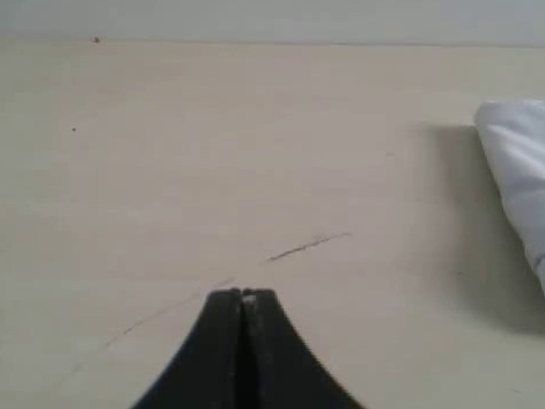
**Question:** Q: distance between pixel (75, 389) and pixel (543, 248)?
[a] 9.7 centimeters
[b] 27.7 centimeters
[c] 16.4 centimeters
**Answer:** b

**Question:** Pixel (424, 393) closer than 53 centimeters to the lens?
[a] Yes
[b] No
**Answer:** a

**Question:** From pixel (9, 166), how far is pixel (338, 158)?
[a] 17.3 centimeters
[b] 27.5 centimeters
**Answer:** b

